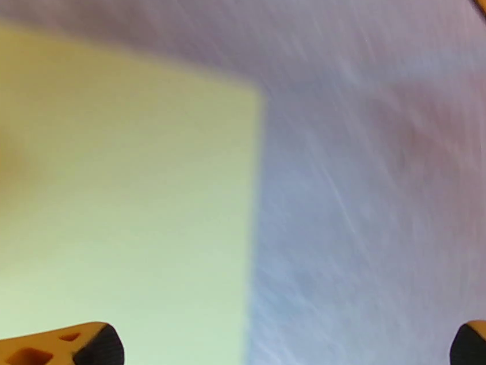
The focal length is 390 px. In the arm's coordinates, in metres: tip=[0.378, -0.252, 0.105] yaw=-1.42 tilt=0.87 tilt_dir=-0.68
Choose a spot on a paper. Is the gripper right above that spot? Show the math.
Paper: pixel (81, 182)
Spot straight below the gripper: (120, 265)
Offset right in the image ~ -0.017 m
Offset up in the image ~ 0.037 m
Image right, in the arm's axes = (cos(yaw), sin(yaw)) = (cos(-1.42), sin(-1.42)) = (0.150, -0.989)
Image up, in the arm's axes = (-sin(yaw), cos(yaw)) = (0.989, 0.150)
Move = offset right * image right + offset up * image up = -0.017 * (0.150, -0.989) + 0.037 * (0.989, 0.150) = (0.034, 0.022) m
New position = tip + move = (0.378, -0.252) + (0.034, 0.022) = (0.412, -0.230) m
Distance to move = sqrt(0.034**2 + 0.022**2) = 0.040 m
Lined up (within 0.02 m)? 0.040 >= 0.02, so no
